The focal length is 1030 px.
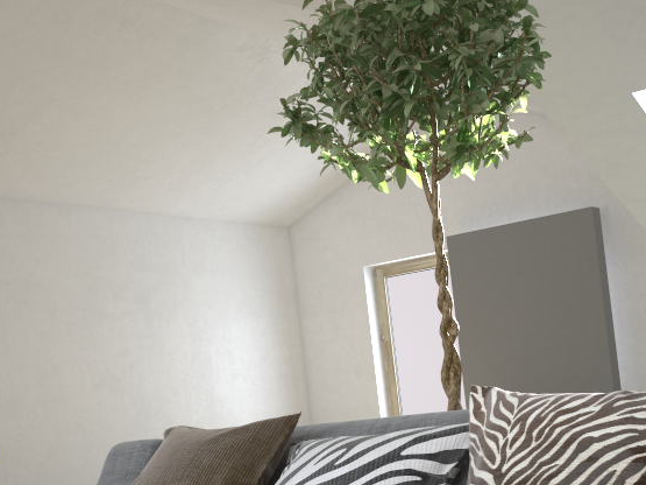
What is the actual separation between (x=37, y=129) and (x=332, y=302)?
170 inches

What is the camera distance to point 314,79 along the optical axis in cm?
292

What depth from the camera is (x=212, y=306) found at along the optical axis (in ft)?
36.1

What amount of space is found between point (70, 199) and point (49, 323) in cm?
116

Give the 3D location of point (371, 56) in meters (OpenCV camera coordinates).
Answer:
(0.14, -0.50, 2.89)

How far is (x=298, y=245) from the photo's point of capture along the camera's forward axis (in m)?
12.2

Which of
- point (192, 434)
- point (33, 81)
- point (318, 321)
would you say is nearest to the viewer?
point (192, 434)

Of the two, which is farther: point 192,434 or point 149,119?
point 149,119

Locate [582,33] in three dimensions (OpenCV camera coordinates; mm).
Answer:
(1562, -1250, 6288)

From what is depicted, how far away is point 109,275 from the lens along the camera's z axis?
998 centimetres

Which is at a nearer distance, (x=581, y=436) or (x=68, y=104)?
(x=581, y=436)

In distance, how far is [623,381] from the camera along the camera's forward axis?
31.7 ft

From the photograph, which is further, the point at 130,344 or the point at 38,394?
the point at 130,344

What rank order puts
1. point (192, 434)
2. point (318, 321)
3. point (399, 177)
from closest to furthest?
point (192, 434) < point (399, 177) < point (318, 321)

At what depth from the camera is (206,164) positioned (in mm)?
10142

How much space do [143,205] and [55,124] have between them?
1.92 m

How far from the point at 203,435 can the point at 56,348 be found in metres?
7.03

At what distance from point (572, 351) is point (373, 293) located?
2.72 m

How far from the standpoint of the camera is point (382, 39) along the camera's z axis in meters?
2.74

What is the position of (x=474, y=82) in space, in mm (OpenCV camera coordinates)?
(385, -403, 2661)

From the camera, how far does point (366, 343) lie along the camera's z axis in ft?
37.8

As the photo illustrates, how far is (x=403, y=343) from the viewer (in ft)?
37.6

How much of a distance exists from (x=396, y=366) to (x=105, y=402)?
339cm
